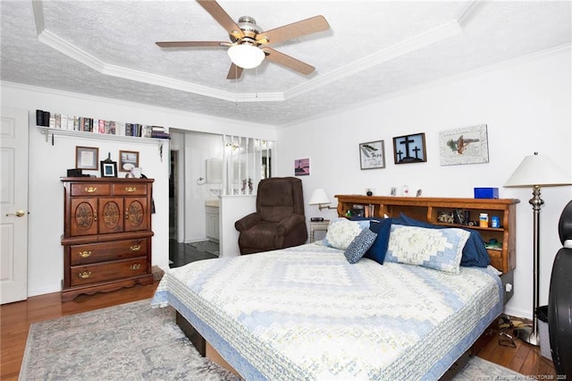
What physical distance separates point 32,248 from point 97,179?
111 centimetres

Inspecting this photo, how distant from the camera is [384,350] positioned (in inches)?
45.9

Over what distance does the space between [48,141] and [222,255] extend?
9.39 feet

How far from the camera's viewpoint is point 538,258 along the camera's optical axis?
7.34 ft

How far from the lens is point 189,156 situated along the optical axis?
6512mm

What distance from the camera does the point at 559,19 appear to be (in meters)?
2.04

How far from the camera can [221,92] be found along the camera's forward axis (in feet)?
12.4

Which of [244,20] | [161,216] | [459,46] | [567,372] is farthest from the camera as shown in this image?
[161,216]

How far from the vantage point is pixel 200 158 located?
6.65 m

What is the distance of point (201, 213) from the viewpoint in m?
6.75

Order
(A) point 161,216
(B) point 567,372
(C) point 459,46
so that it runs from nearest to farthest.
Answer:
(B) point 567,372
(C) point 459,46
(A) point 161,216

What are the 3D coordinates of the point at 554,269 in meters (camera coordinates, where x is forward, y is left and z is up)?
(1.06, -1.01, -0.30)

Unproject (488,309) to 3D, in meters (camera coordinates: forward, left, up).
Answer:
(1.96, -1.40, -0.83)

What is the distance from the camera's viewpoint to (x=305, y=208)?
5.03 m

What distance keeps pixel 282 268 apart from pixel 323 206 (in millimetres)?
2306

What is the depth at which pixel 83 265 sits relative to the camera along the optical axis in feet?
10.5

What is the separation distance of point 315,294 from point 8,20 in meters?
2.93

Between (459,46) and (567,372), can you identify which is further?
(459,46)

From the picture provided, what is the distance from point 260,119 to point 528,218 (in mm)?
3858

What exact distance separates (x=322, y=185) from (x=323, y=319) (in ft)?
10.9

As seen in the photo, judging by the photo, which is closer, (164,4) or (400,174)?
(164,4)

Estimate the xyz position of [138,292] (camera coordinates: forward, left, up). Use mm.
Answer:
(3371, 1762, -1208)

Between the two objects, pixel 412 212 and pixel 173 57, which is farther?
pixel 412 212
